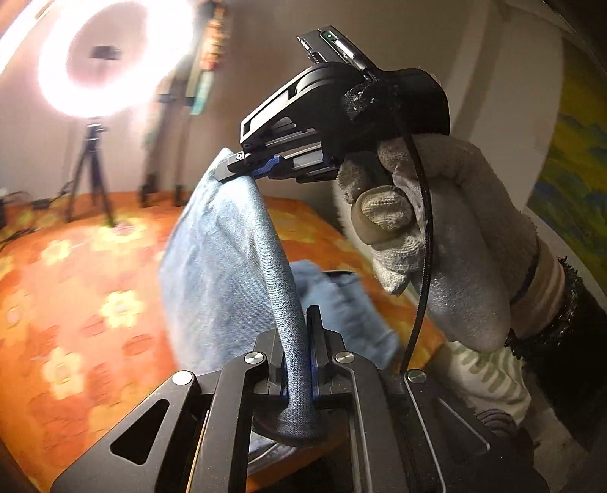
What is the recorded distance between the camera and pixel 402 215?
0.110 meters

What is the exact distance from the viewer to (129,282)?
296mm

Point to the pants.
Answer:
[228, 266]

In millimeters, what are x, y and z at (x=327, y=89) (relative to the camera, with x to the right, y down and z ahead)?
(14, -82, 97)

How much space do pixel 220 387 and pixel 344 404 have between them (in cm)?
4.2

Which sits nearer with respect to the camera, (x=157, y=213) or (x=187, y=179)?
(x=157, y=213)

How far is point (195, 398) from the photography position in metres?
0.062

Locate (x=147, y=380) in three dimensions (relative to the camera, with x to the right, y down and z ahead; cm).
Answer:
(-17.8, 15.0, 19.9)

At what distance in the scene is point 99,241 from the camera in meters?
0.325

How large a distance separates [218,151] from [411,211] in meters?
0.614

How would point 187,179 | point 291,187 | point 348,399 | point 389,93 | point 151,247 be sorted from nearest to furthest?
point 348,399 < point 389,93 < point 151,247 < point 187,179 < point 291,187

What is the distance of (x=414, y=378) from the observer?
0.214 ft

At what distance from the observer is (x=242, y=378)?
6.7 cm

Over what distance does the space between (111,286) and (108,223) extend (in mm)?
191

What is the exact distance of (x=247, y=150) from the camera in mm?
160

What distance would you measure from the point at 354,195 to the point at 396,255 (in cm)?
4.0

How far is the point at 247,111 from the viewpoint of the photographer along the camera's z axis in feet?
1.813

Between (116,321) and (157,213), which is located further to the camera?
(157,213)
